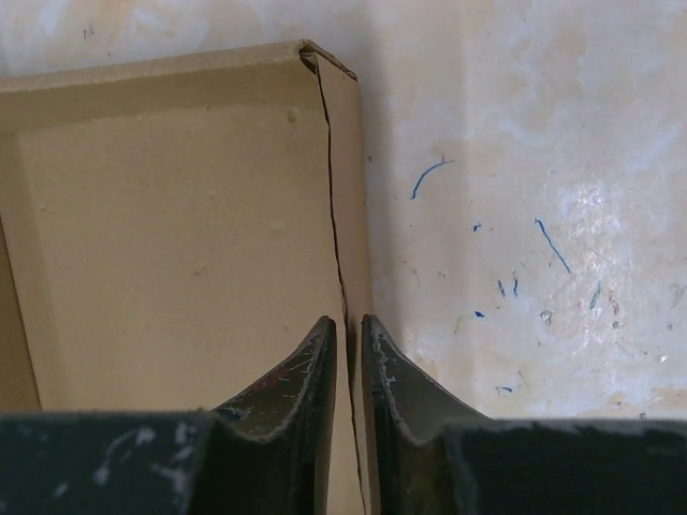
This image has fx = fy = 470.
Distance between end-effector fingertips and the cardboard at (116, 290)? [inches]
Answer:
5.1
